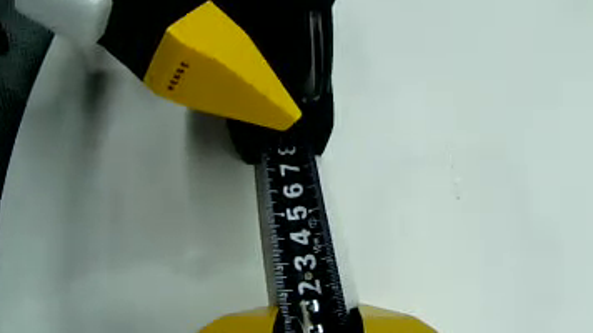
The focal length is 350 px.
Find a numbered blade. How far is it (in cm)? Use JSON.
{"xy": [298, 245], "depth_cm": 12.2}
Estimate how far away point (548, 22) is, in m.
0.216
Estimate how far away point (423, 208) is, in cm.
14.4
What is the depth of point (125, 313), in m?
0.121
